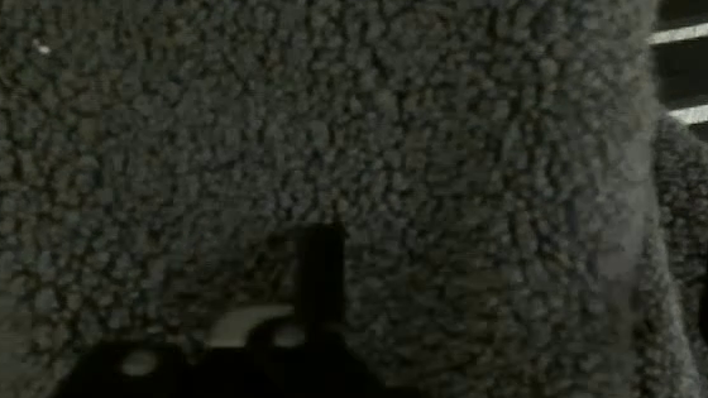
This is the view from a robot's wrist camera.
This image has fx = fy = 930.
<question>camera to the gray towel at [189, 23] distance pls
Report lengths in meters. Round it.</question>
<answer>approximately 0.16 meters</answer>
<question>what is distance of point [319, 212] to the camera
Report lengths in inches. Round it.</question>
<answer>approximately 6 inches</answer>
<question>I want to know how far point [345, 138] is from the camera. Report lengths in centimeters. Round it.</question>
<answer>approximately 16 centimeters</answer>
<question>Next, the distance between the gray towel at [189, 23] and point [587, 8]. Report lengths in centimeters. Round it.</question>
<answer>approximately 7 centimeters</answer>
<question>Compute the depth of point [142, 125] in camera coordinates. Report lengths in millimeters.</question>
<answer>approximately 161 millimeters</answer>
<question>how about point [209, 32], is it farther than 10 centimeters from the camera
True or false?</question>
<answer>true</answer>
